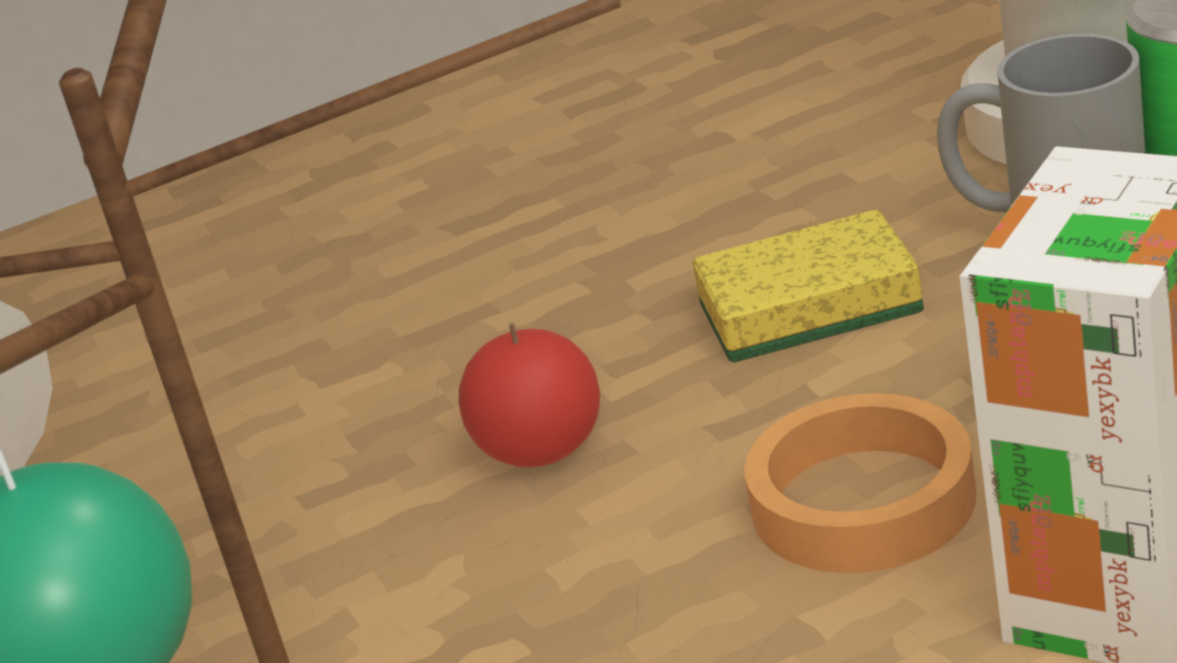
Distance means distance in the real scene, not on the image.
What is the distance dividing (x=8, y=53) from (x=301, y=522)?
3.004 metres

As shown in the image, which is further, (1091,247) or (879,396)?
(879,396)

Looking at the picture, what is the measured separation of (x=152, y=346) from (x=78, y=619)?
15.6cm

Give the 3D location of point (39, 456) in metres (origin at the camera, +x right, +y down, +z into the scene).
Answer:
(-0.278, 0.063, 1.102)

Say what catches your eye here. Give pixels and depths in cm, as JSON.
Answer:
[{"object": "sponge", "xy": [807, 285], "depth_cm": 104.8}]

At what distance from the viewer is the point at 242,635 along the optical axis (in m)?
0.942

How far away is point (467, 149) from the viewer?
51.66 inches

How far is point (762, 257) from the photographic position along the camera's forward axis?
3.543 ft

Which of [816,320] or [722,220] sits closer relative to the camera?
[816,320]

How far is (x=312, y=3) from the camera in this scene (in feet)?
12.293

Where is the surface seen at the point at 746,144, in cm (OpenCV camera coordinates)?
(9.0, -10.7, 124.8)

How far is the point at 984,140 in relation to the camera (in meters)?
1.168

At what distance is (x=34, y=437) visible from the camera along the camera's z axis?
84.3 cm

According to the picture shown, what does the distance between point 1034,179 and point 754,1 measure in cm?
63.5

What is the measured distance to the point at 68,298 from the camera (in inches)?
49.02

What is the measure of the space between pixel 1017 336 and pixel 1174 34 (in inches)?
12.50

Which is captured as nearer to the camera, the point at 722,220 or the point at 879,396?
the point at 879,396

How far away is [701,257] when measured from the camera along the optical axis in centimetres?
109.1
